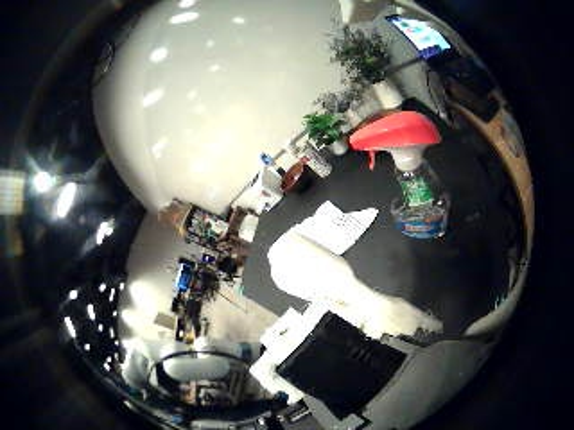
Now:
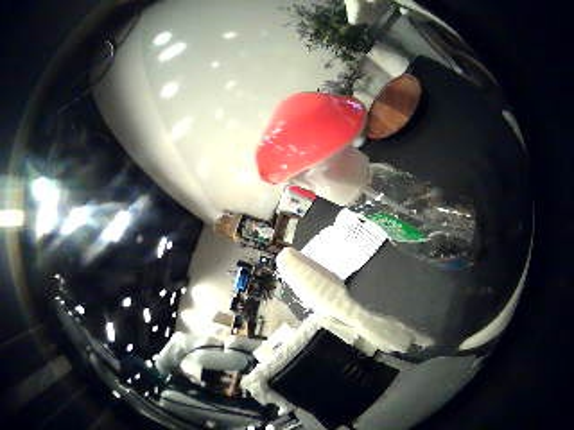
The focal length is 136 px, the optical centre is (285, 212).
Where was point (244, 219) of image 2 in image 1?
[195, 210]
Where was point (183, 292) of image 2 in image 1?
[122, 289]
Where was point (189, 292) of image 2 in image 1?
[127, 290]
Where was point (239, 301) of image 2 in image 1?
[180, 302]
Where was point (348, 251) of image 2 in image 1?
[334, 237]
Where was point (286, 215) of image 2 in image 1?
[242, 211]
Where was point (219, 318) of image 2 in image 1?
[161, 319]
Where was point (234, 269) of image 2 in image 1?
[174, 266]
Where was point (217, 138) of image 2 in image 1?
[194, 114]
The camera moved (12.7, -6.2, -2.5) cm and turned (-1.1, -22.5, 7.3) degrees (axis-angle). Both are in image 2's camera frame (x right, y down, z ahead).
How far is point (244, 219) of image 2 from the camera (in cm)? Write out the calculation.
In image 1: (195, 210)
Lens distortion: too large to triangulate
Estimated depth ~ 271.4 cm
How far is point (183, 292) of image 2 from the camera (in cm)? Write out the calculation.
In image 1: (122, 289)
Lens distortion: too large to triangulate
Estimated depth ~ 473.4 cm
